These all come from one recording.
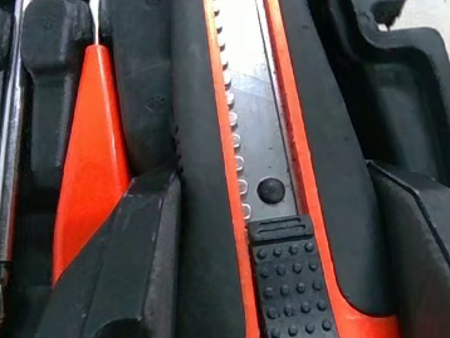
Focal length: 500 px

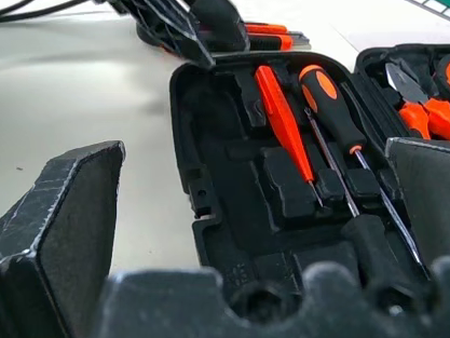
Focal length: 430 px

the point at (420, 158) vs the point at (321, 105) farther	the point at (321, 105)
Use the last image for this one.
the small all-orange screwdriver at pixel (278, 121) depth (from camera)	28.2cm
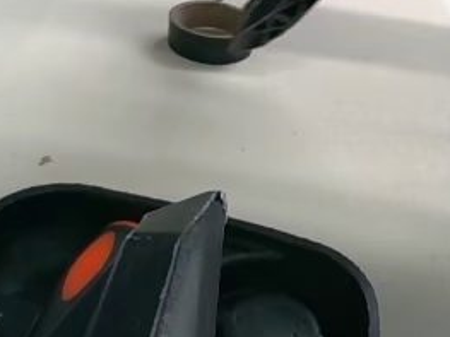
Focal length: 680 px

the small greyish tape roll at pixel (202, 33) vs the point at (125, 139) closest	the point at (125, 139)
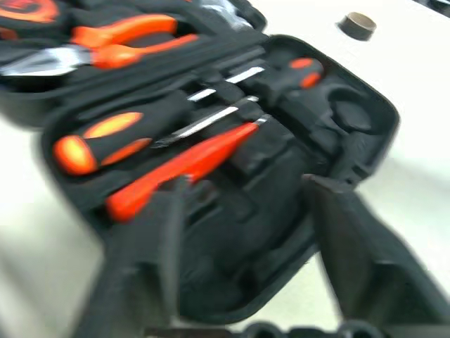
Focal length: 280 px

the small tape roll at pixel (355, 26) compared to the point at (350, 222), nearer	the point at (350, 222)
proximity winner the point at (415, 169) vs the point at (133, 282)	the point at (133, 282)
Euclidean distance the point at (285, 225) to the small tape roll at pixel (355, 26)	33.0cm
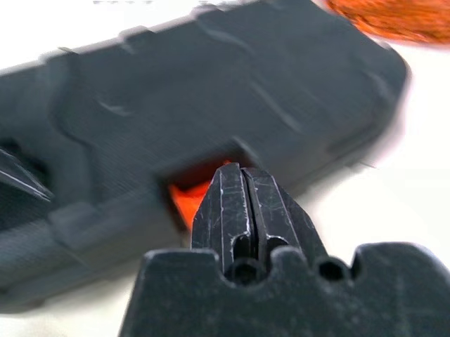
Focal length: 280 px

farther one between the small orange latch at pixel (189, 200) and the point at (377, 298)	the small orange latch at pixel (189, 200)
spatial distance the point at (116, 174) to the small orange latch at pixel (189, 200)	3.2cm
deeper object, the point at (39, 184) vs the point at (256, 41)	the point at (256, 41)
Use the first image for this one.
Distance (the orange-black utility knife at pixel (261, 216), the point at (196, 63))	3.5cm
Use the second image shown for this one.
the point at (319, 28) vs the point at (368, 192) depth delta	15.5cm
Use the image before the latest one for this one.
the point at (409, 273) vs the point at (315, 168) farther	the point at (315, 168)
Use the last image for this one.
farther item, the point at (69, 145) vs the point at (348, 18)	the point at (348, 18)
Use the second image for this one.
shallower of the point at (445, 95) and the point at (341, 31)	the point at (445, 95)
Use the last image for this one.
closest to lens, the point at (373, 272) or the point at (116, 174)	the point at (373, 272)
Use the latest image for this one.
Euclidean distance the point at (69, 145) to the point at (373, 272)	12.7cm
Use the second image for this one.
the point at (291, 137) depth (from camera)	27.2cm
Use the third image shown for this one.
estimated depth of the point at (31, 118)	32.6cm
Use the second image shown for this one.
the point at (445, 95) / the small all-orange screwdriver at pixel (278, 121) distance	13.9cm
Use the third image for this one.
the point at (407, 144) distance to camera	34.0cm
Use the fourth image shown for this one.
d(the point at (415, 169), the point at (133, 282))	24.0cm
